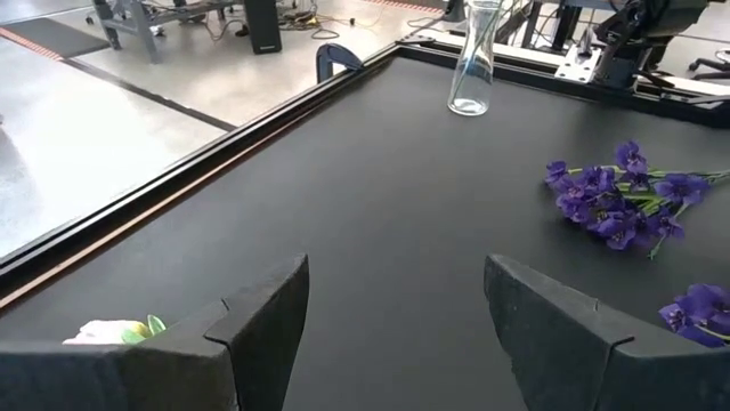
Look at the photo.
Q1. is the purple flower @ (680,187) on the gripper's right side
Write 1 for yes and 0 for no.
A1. 1

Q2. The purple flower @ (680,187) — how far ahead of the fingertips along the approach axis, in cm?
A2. I'd say 21.2 centimetres.

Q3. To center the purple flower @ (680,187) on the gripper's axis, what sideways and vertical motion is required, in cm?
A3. You'd move 26.3 centimetres to the right and 3.6 centimetres down.

